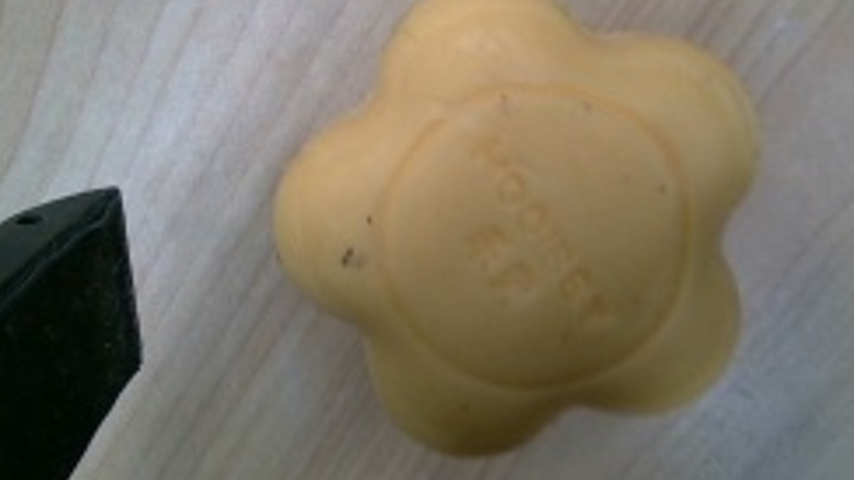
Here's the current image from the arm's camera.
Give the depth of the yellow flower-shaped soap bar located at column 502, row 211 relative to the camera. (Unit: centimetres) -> Roughly 9.2 centimetres.
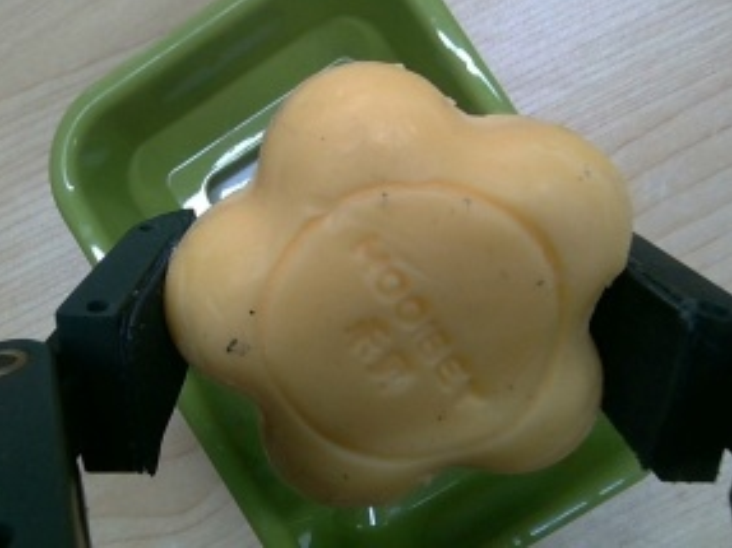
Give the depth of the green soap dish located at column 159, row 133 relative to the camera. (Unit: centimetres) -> Roughly 13.8 centimetres.
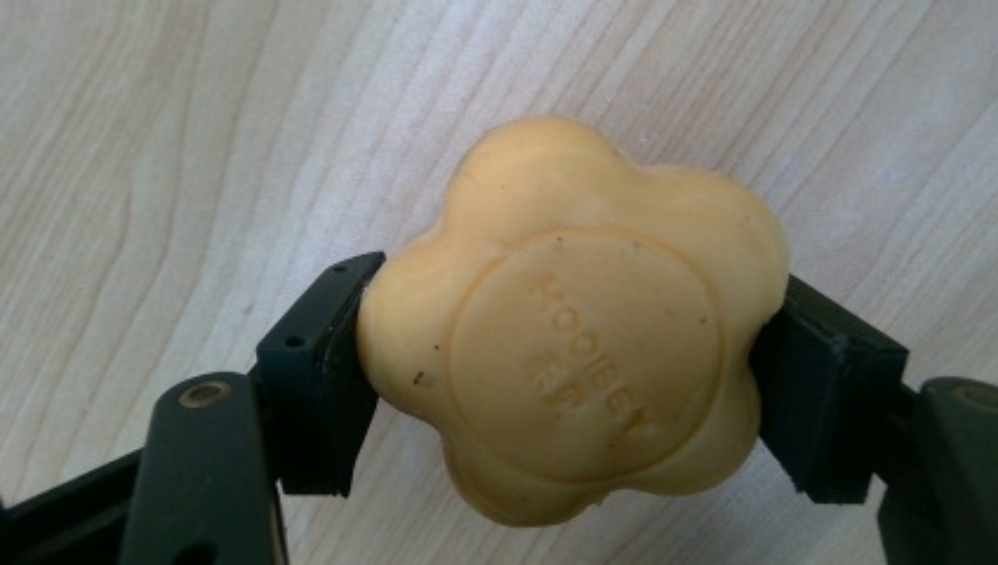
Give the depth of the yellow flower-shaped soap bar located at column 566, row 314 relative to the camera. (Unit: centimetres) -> Roughly 6.1 centimetres.
